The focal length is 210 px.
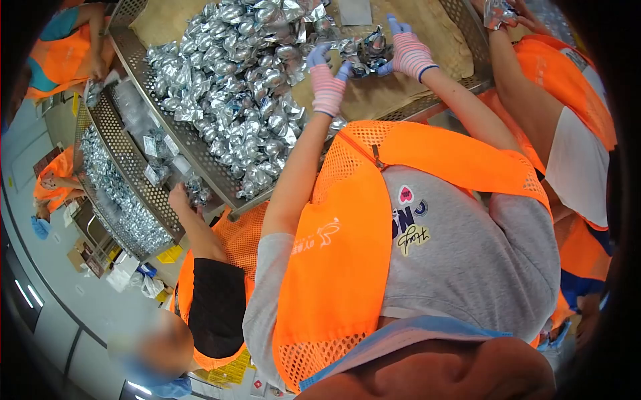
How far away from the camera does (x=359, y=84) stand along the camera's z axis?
44.2 cm

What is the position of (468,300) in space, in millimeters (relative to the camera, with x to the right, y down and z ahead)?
(136, 88, 117)

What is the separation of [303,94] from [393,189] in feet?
1.286

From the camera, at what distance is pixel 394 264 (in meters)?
0.174

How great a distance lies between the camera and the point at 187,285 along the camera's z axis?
46.2cm

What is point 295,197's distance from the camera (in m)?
0.361

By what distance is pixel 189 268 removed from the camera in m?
0.484

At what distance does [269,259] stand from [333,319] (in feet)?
0.476

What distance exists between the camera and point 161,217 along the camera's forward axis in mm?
679

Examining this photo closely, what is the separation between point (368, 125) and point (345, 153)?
0.195ft

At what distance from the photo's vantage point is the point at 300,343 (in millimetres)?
180

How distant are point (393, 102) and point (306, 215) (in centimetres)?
38.7

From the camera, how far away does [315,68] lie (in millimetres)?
345

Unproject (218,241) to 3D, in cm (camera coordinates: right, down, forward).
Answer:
(-25.1, 12.3, 52.1)

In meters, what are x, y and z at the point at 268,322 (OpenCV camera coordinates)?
(-0.049, 0.154, 0.213)

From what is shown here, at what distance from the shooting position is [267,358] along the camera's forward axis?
0.185 metres
